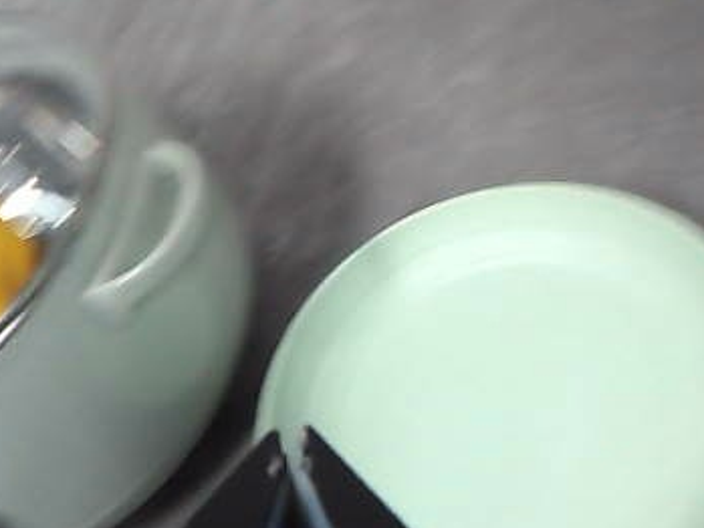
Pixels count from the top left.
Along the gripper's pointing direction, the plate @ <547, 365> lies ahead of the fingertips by 8 inches.
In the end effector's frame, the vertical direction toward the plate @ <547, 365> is down.
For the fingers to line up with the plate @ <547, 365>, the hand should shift 4 inches right.
